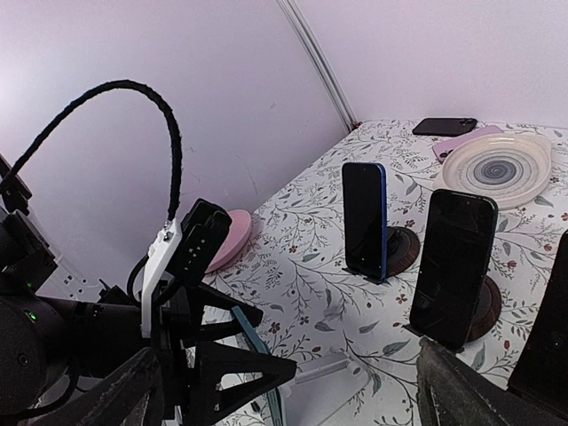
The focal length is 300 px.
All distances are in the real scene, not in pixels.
The point at (x=315, y=387) lies at a distance from the point at (x=122, y=198) of about 59.7cm.
The z-distance from the camera to the point at (x=202, y=218) is 17.3cm.
The camera sees the point at (x=122, y=198) at a depth of 65.1cm.
The range from the camera to the point at (x=245, y=22) is 68.8cm.
Checking the point at (x=315, y=387) against the point at (x=271, y=262), the farther from the camera turns out to be the point at (x=271, y=262).
Between the point at (x=96, y=24) and the point at (x=358, y=348), the one more in the foreground is the point at (x=358, y=348).
The actual distance between the point at (x=202, y=218) and the point at (x=358, y=348) is close to 24.6cm.
The point at (x=245, y=22) and the point at (x=96, y=24) are 38.2cm apart.
